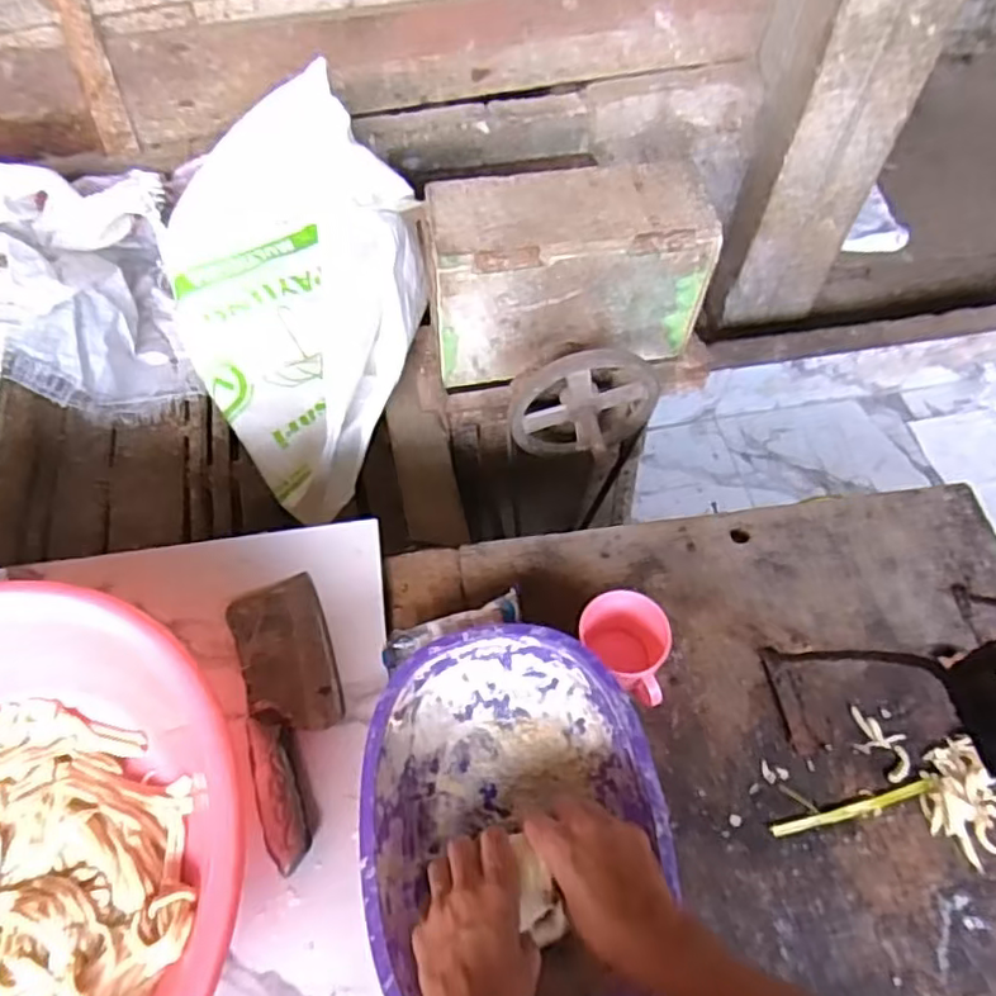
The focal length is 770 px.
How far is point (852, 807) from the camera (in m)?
0.631
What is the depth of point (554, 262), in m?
0.957
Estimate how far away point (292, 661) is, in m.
0.681
